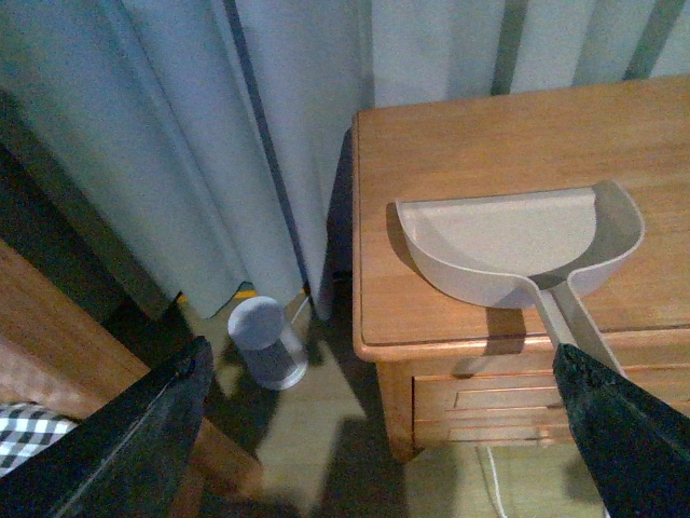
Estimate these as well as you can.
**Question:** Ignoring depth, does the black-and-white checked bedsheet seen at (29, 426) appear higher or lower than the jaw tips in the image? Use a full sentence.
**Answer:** The black-and-white checked bedsheet seen at (29, 426) is lower in the image.

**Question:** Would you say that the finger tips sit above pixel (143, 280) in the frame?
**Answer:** No.

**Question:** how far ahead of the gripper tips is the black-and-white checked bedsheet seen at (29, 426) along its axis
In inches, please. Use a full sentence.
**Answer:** Depth-wise, along the approach, the black-and-white checked bedsheet seen at (29, 426) lies in front of the fingers by 7.4 in.

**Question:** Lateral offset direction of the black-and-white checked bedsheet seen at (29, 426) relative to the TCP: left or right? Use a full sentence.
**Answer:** With the gripper as reference, the black-and-white checked bedsheet seen at (29, 426) sits to the left.

